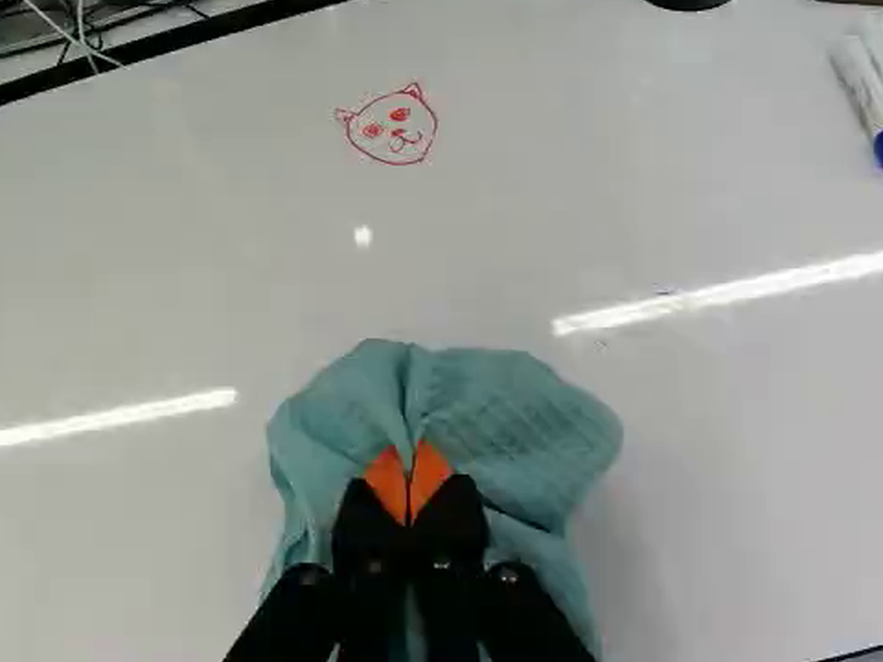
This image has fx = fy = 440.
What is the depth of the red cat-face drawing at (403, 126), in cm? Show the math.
Real size ~ 7.3 cm
Endpoints: (352, 144), (435, 115)
Size in the image = sqrt((435 - 352)**2 + (144 - 115)**2) = 88 px
Distance = focal length * real size / size in the image = 440 * 7.3 / 88 = 36.5 cm
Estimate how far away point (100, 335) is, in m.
0.327
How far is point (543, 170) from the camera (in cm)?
32.9
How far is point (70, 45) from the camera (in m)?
0.455
